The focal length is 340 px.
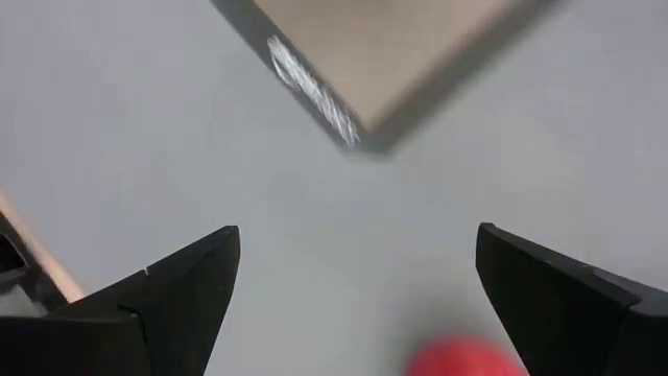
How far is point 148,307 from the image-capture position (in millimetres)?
62

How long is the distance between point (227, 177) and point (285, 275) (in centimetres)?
8.6

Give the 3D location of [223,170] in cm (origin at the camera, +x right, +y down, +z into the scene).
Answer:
(-8.1, -1.2, 26.1)

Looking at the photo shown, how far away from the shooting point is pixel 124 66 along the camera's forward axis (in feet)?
0.901

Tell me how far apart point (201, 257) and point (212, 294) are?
1.2 centimetres

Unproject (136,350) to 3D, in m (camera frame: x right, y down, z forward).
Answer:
(-0.034, 0.029, 0.059)

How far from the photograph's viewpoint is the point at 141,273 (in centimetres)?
7.4

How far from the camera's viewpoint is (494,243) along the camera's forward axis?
0.308 ft

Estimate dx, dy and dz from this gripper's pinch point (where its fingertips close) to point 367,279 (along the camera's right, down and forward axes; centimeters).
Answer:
(1.6, 4.7, 13.3)

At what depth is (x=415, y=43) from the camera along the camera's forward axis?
0.770 ft

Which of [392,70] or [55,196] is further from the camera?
[55,196]

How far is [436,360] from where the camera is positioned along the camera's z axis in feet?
0.766

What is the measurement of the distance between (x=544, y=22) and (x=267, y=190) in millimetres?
220

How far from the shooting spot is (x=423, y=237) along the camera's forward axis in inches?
9.26

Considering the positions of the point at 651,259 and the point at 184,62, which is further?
the point at 184,62

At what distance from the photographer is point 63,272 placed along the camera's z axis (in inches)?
11.28

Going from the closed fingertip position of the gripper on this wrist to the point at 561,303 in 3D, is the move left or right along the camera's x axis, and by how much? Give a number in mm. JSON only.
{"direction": "right", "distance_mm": 39}

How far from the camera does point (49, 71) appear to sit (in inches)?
11.31

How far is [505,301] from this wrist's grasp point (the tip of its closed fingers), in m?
0.043

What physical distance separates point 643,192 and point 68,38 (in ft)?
1.453

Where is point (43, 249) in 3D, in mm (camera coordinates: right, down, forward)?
(-246, 54, 289)

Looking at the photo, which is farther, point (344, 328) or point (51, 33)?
point (51, 33)

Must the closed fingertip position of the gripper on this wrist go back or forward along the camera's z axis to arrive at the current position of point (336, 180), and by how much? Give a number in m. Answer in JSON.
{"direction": "forward", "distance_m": 0.136}

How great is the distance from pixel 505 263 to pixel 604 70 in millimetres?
203

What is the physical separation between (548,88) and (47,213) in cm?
40.2
